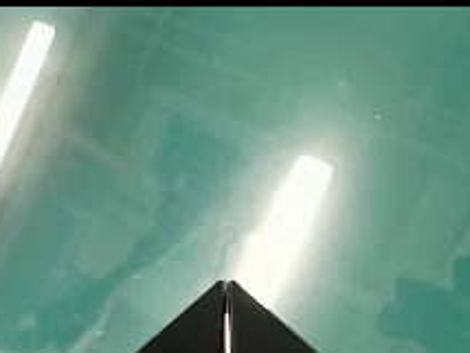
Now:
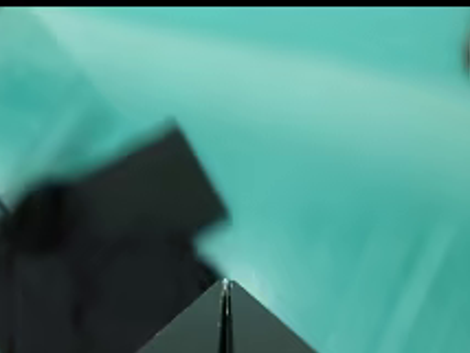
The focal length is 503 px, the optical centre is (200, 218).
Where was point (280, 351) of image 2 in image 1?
on the gripper
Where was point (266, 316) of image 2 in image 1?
on the gripper
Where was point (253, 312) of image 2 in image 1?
on the gripper
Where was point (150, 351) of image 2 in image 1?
on the gripper
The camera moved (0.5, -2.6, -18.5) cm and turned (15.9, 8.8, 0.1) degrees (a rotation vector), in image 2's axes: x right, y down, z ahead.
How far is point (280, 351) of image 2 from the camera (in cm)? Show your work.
Same point in image 1: it moves with the camera, so can't triangulate
Estimated depth ~ 11.3 cm
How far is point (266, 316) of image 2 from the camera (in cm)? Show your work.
Same point in image 1: it moves with the camera, so can't triangulate
Estimated depth ~ 13.1 cm
